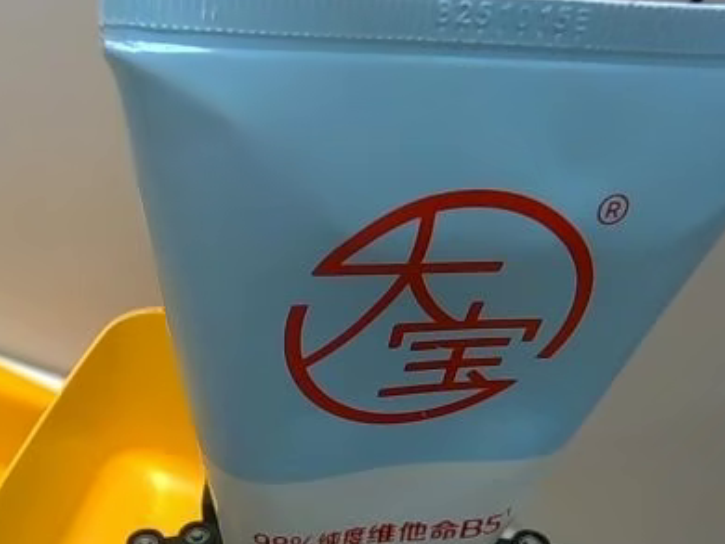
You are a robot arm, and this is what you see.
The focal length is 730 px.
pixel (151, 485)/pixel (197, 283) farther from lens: pixel (151, 485)
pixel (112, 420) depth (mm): 374
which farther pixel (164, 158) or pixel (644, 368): pixel (644, 368)
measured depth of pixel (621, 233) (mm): 84
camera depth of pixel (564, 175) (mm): 78
